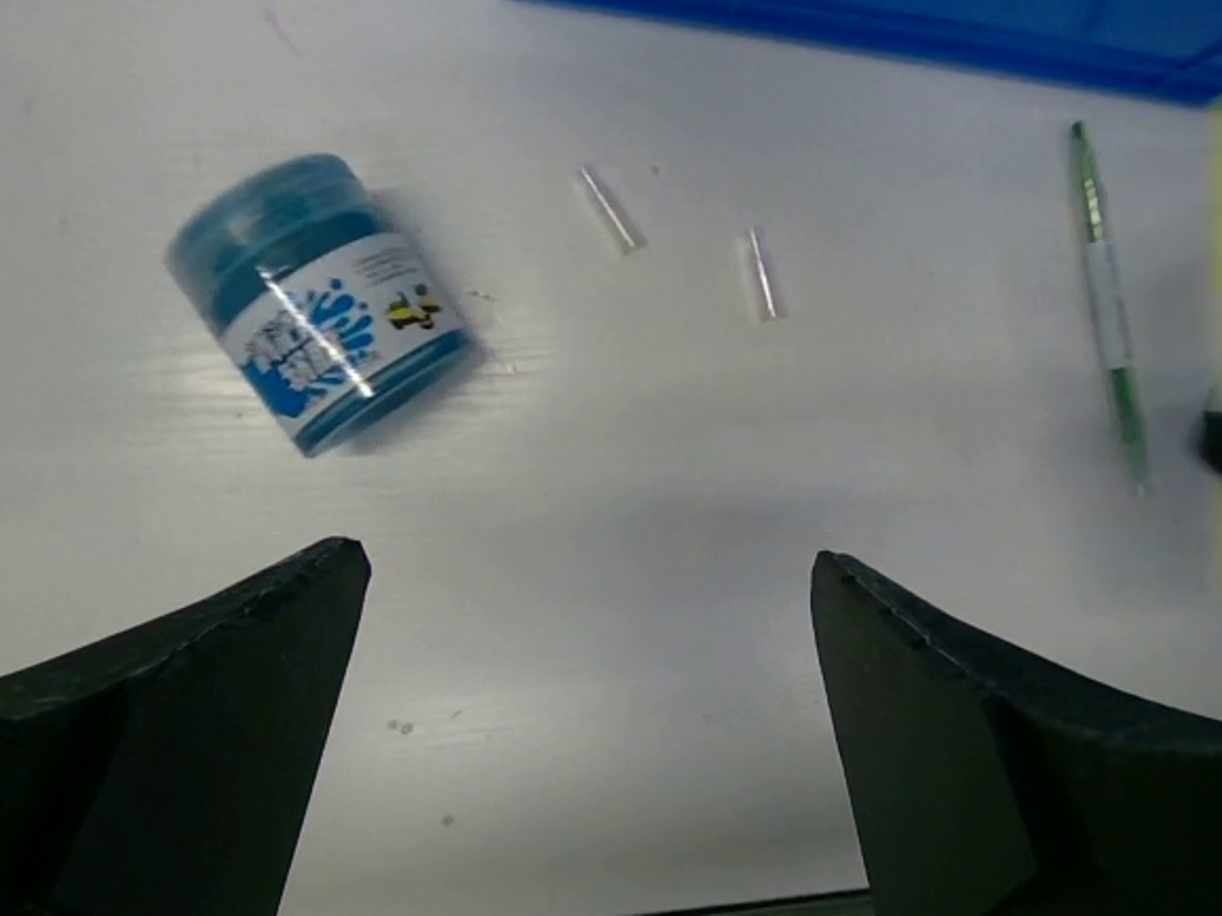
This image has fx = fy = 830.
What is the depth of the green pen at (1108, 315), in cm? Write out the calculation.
Real size ≈ 14.3 cm
Edge pixels: (1074, 123), (1140, 493)
Size in pixels = √((1140 − 1074)² + (493 − 123)²) = 376 px
Depth = focal length × real size ÷ size in pixels = 830 × 14.3 ÷ 376 = 31.6 cm
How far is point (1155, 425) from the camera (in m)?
0.320
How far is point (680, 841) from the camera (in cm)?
31.7
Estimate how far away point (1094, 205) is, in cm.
30.9
